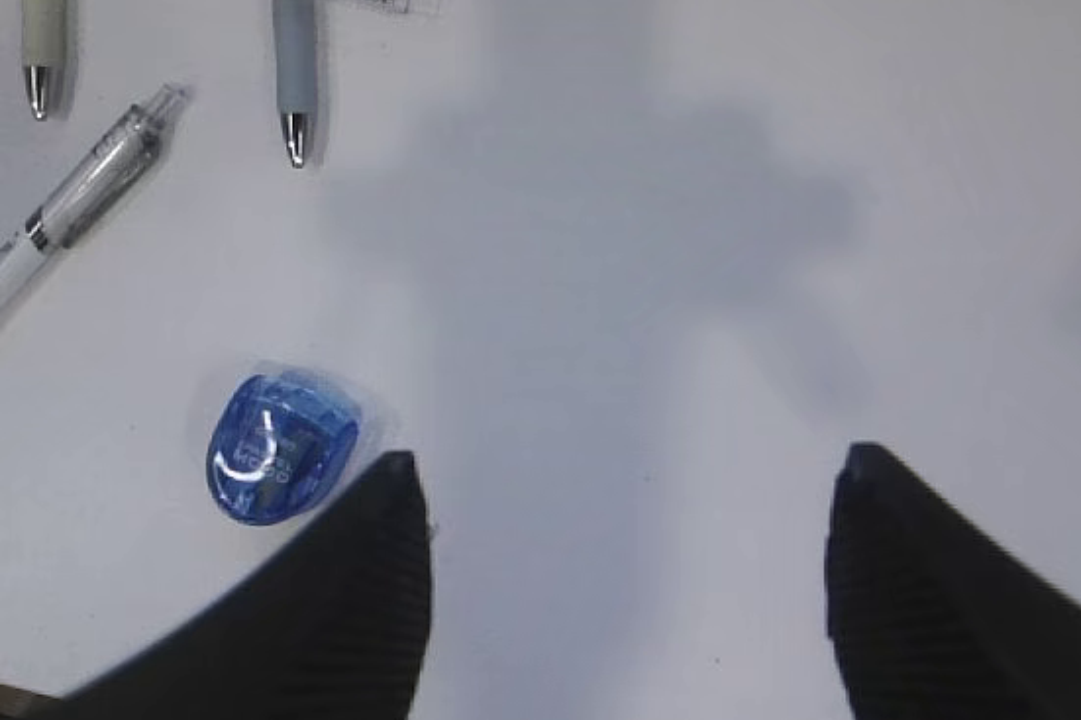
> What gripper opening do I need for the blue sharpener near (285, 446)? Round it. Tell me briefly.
Side to side, the width of the blue sharpener near (285, 446) is about 4 centimeters.
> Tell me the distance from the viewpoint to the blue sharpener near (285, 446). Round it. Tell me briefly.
From the viewpoint of this photo, the blue sharpener near (285, 446) is 28 centimeters away.
